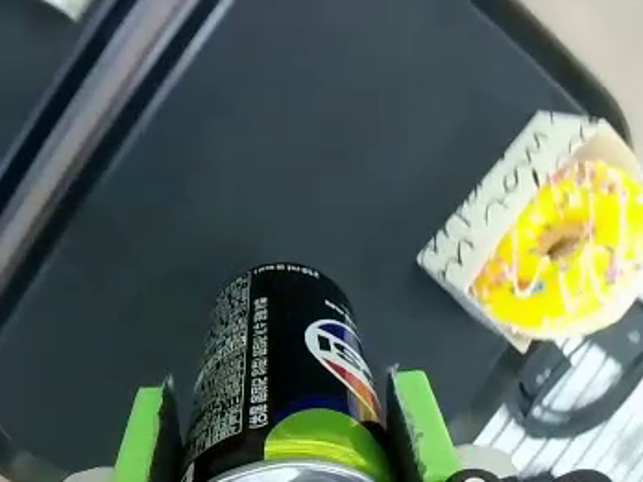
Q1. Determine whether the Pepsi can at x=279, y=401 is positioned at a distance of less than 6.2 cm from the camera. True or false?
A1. false

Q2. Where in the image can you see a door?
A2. not in this picture

